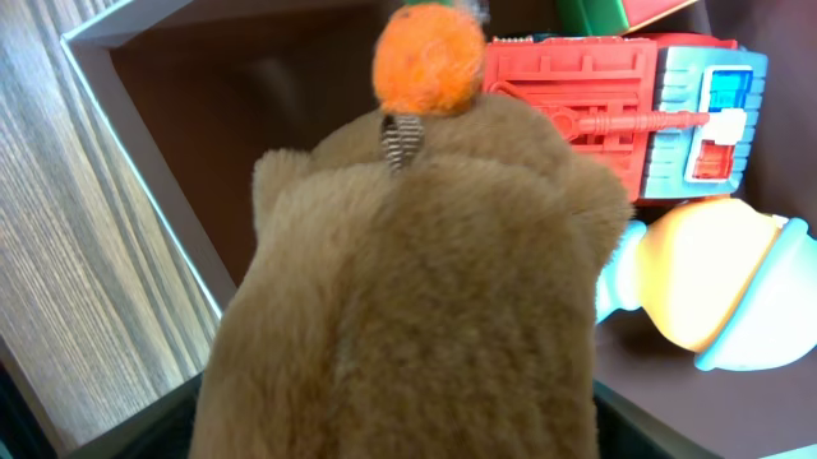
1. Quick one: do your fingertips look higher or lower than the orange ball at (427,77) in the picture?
Lower
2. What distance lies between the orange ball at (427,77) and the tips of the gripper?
6.5 cm
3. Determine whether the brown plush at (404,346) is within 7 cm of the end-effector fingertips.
Yes
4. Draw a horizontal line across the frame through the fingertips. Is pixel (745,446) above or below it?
Below
